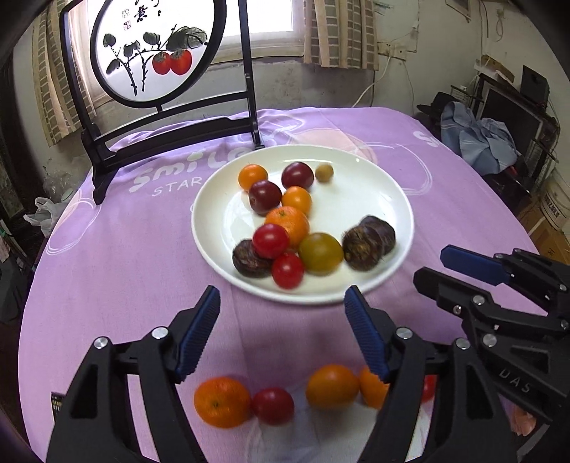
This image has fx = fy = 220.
### Between the orange tomato located at 331,386 and the white plate located at 221,178, how far is it? Use cm.
It's about 26.6 centimetres.

### Let me check the distance from the yellow-green tomato located at 321,253 to the surface at 289,68. Use cm.
Roughly 95.7 centimetres in a straight line.

### Estimate the true distance between the rough dark brown fruits located at 363,248 and the purple tablecloth located at 107,267. Use cm.
That's roughly 30.3 centimetres.

### Need depth of the purple tablecloth located at 107,267 from the camera. Use cm.
Depth: 21.8 centimetres.

### Is the white plate located at 221,178 farther from the camera than the surface at 164,334?
yes

